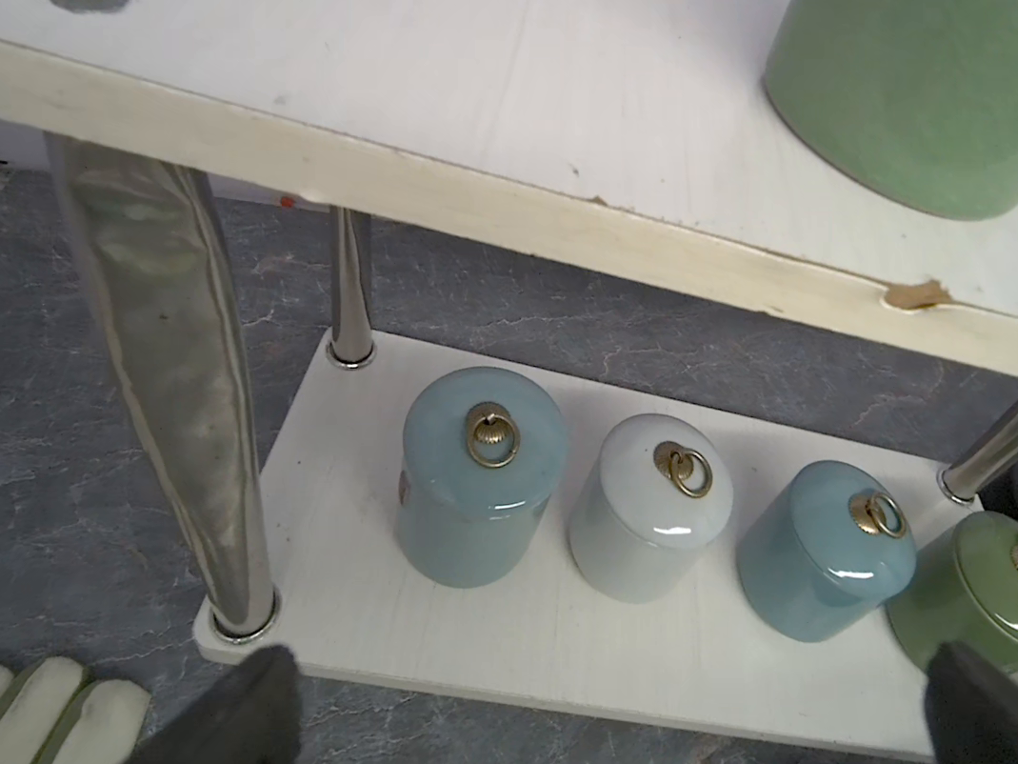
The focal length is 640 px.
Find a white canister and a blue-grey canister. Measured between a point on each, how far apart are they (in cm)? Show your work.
White canister: pixel (657, 502), depth ≈ 32.0 cm
Blue-grey canister: pixel (486, 427), depth ≈ 30.3 cm
Difference across the image ≈ 9.1 cm
Depth difference = 32.0 − 30.3 = 1.7 cm
Total distance = √(difference across the image² + depth difference²) = √(9.1² + 1.7²) = 9.3 cm
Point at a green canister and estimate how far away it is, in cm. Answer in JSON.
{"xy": [993, 597], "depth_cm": 34.8}
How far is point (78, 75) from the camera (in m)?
0.107
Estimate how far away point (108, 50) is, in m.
0.110
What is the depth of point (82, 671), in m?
0.321
